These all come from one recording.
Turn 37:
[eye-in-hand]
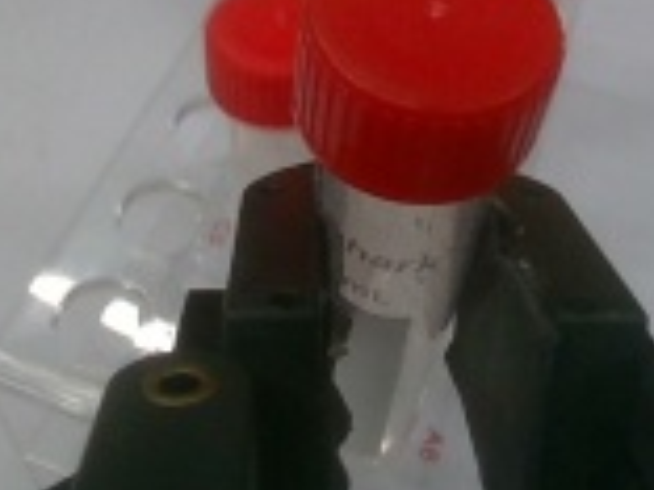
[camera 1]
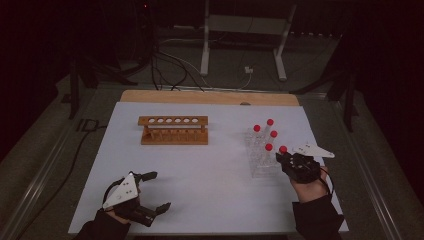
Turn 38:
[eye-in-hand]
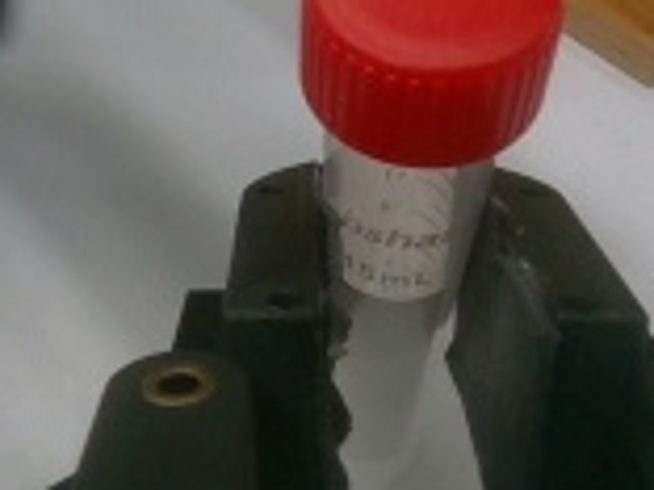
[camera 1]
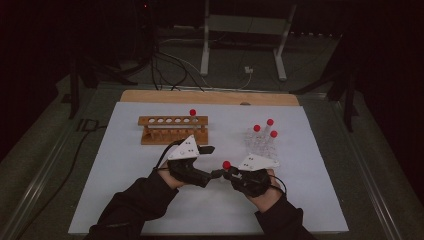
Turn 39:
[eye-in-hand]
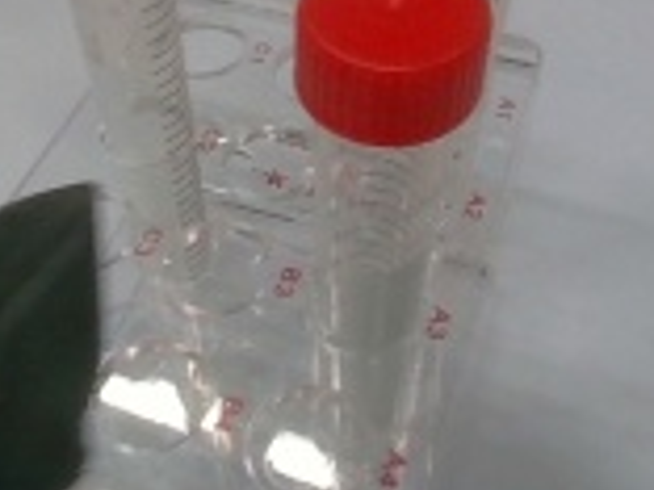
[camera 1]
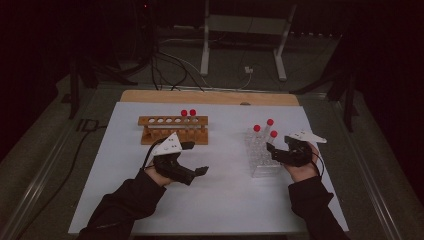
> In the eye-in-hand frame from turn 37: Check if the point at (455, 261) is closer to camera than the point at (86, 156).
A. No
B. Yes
B. Yes
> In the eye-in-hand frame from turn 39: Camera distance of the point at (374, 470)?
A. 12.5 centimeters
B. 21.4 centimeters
A. 12.5 centimeters
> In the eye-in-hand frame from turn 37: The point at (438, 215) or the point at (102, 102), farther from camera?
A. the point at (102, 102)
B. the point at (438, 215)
A. the point at (102, 102)
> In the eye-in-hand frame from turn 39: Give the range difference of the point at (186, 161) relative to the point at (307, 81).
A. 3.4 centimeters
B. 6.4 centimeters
B. 6.4 centimeters
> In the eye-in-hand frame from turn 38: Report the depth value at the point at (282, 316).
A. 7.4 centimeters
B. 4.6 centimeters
A. 7.4 centimeters
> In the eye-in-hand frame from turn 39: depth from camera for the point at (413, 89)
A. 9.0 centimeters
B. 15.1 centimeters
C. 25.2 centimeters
A. 9.0 centimeters
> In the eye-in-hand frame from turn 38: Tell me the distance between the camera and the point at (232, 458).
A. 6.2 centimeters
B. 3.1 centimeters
A. 6.2 centimeters
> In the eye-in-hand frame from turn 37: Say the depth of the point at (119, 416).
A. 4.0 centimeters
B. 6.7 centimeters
B. 6.7 centimeters
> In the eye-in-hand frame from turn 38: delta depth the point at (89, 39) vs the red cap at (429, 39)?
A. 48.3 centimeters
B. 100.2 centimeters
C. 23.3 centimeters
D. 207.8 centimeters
C. 23.3 centimeters
